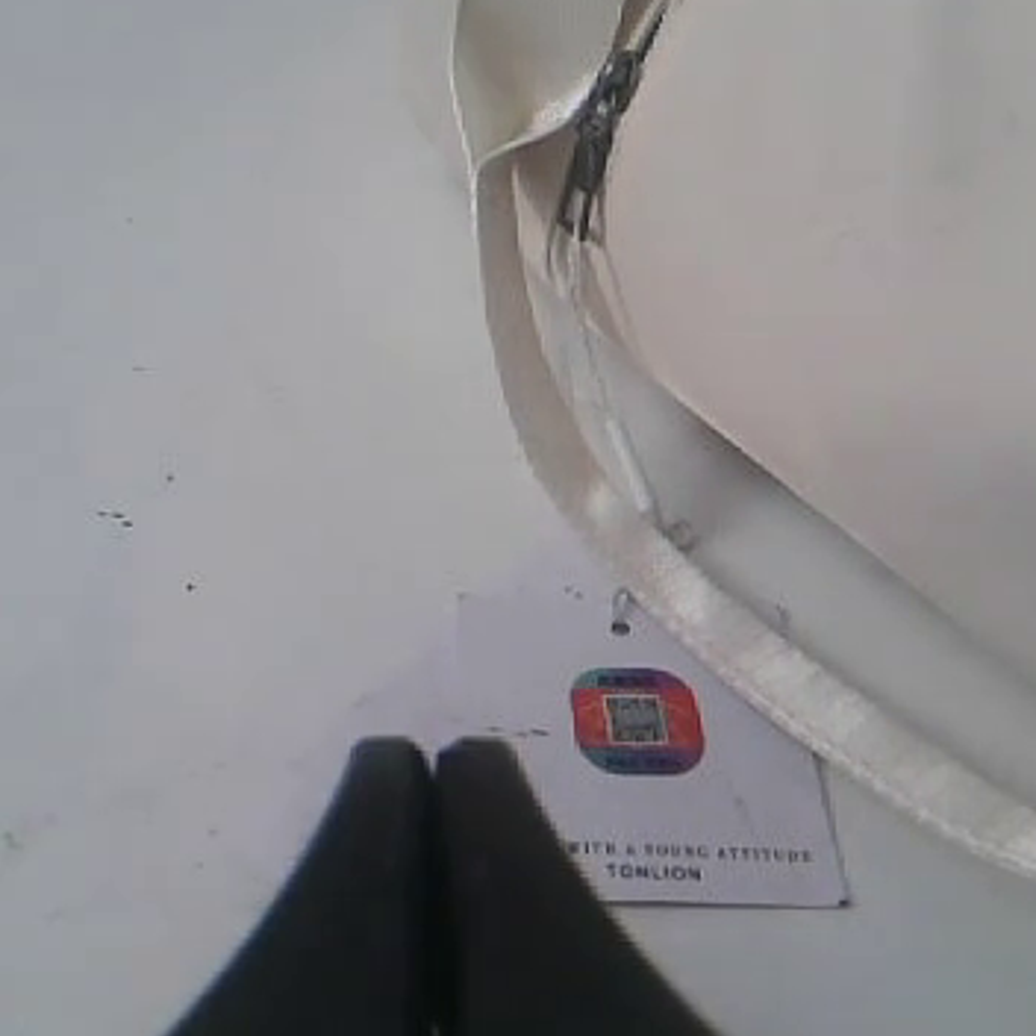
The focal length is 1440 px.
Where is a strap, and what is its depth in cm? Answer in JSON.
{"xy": [884, 728], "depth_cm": 28.2}
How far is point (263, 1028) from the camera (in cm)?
7.6
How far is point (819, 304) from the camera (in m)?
0.270
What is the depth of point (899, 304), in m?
0.254
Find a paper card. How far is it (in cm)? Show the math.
Location: (651, 775)
Edge pixels: (457, 610), (803, 907)
Apparent size = √((803 - 457)² + (907 - 610)²) = 456 px
True size ≈ 9.0 cm
Depth = focal length · true size / apparent size = 1440 · 9.0 / 456 = 28.4 cm
